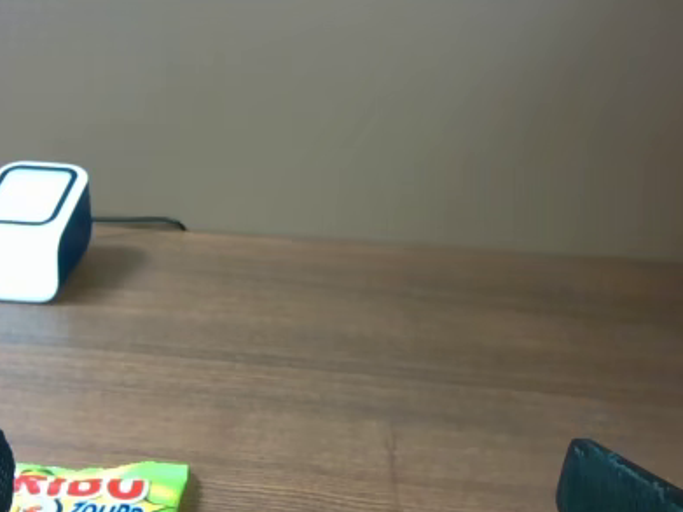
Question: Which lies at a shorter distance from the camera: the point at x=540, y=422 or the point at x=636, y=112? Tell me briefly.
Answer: The closer one is the point at x=540, y=422.

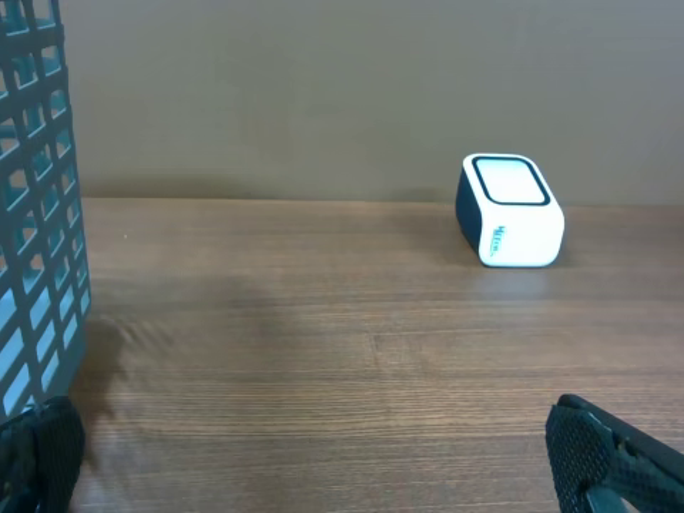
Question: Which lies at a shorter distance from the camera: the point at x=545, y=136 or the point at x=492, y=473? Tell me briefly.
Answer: The closer one is the point at x=492, y=473.

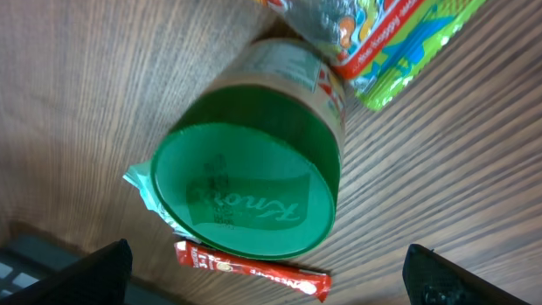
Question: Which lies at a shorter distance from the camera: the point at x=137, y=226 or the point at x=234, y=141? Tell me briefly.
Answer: The closer one is the point at x=234, y=141.

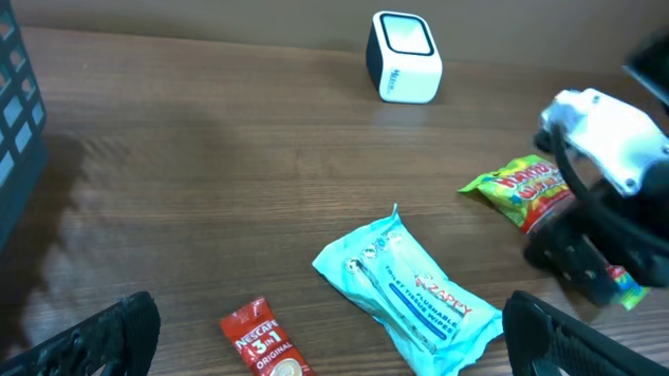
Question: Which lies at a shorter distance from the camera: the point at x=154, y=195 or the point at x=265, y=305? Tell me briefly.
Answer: The closer one is the point at x=265, y=305.

